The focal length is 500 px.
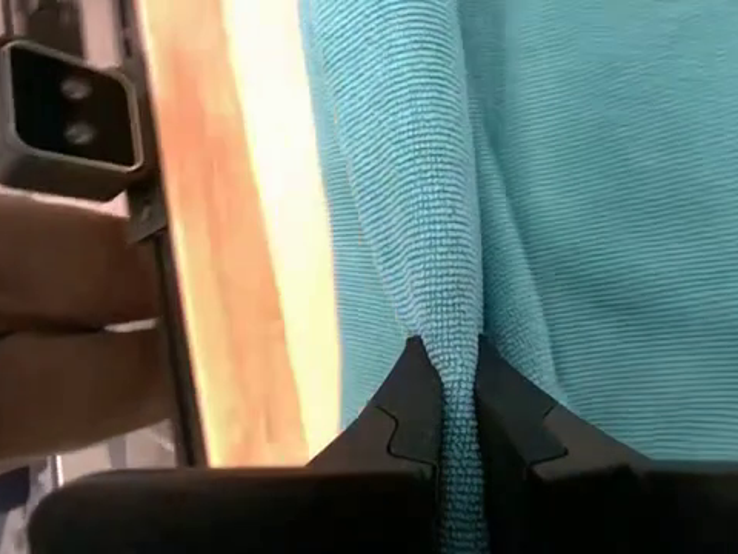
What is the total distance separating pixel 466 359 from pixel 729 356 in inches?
2.54

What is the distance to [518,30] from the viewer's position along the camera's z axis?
129 millimetres

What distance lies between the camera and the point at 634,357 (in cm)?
11.2

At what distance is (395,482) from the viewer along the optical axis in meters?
0.033

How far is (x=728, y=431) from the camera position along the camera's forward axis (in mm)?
104

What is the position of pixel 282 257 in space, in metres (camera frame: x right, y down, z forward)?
(-0.030, -0.007, 0.178)

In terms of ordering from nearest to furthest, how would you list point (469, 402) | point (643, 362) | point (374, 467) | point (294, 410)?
point (374, 467)
point (469, 402)
point (643, 362)
point (294, 410)

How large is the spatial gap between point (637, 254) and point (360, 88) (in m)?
0.075

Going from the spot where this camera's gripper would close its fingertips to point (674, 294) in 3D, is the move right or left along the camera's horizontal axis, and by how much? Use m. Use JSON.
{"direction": "right", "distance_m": 0.051}

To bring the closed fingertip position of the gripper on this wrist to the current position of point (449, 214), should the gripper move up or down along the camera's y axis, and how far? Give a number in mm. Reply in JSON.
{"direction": "up", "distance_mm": 32}

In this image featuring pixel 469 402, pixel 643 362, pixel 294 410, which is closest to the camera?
pixel 469 402

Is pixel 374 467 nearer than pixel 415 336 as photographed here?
Yes

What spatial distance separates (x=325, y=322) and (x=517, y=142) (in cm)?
8.2

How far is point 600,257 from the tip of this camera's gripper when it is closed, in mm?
44

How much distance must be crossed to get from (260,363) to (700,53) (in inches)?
6.35

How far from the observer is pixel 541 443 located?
0.198 feet

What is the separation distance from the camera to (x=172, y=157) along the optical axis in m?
0.216

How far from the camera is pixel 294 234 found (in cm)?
17.5

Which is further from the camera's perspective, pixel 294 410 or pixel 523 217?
pixel 294 410

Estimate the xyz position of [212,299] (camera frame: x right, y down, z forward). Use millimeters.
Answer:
(-60, 9, 199)

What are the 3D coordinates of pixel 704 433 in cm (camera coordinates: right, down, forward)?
(7.5, 3.5, 10.5)

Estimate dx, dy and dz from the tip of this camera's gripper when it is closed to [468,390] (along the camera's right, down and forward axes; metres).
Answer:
(-0.002, 0.000, -0.025)

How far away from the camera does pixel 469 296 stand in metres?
0.100

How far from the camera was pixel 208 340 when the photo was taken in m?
0.200

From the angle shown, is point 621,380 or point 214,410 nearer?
point 621,380

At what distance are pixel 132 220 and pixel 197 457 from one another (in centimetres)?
10.4

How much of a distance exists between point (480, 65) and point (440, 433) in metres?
0.103
